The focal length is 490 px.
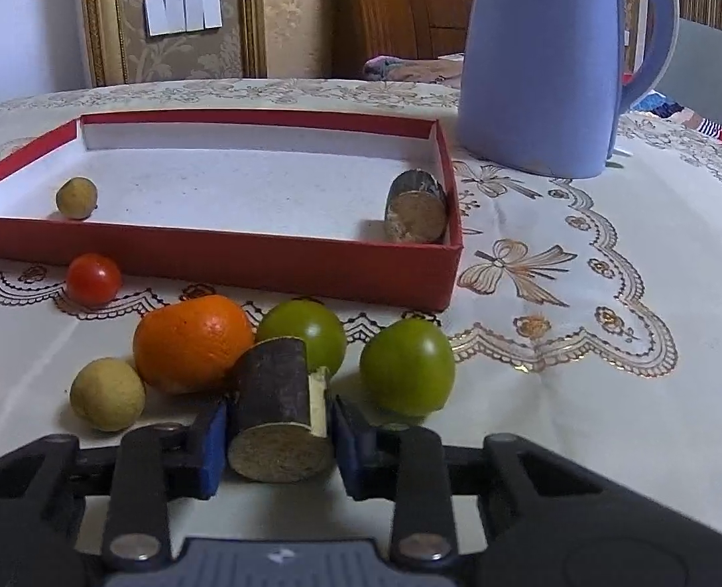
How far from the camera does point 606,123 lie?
38.4 centimetres

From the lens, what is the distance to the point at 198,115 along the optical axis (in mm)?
375

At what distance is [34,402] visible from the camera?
0.17 m

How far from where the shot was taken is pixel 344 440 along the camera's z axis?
0.11m

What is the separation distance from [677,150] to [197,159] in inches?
22.13

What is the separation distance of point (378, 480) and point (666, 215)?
1.201ft

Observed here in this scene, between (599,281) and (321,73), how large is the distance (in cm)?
118.0

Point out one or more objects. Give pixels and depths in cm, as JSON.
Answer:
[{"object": "dark stub", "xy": [281, 418], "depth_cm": 12.1}, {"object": "red tray", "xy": [195, 259], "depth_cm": 22.5}]

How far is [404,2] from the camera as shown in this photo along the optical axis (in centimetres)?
119.1

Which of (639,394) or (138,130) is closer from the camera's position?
(639,394)

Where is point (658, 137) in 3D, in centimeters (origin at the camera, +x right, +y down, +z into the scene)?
(40.8, -20.0, 55.3)

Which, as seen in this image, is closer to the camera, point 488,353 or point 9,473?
point 9,473

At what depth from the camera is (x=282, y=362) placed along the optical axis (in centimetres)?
13.7

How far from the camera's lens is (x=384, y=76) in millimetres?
1130

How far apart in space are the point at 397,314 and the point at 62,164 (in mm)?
326

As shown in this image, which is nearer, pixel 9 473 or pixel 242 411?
pixel 9 473

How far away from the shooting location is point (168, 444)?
0.305 feet

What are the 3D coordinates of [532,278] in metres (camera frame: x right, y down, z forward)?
(0.093, -0.007, 0.257)
